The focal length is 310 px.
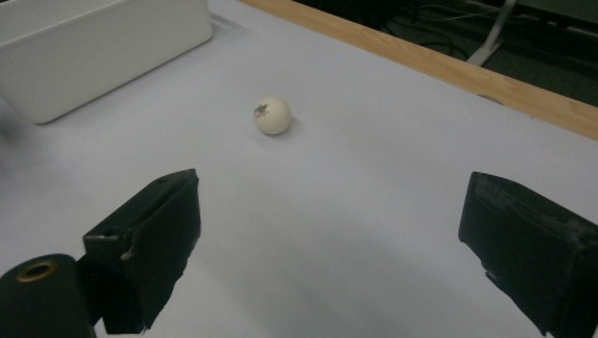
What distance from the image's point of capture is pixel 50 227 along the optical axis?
272mm

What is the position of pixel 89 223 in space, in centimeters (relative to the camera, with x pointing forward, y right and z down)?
(27.5, -18.9, 4.9)

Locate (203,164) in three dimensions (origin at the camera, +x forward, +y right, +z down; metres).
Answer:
(0.317, -0.098, -0.005)

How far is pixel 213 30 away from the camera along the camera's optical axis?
1.593ft

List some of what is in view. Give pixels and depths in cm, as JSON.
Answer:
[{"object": "ball", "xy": [272, 114], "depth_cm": 31.1}, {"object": "bin", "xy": [99, 42], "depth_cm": 34.4}]

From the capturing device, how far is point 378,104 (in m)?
0.372

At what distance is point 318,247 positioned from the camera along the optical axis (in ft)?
0.854

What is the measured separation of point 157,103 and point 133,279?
1.185 ft

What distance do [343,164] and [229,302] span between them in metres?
0.167

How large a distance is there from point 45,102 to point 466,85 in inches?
20.61

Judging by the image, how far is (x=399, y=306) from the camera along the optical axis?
0.231 metres

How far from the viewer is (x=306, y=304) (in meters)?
0.232

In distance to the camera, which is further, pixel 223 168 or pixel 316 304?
pixel 223 168

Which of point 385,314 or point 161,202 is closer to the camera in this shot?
point 161,202

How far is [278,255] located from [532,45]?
2030mm

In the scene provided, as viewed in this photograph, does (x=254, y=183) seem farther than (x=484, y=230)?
Yes

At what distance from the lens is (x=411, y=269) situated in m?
0.248

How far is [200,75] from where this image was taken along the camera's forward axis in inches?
16.21
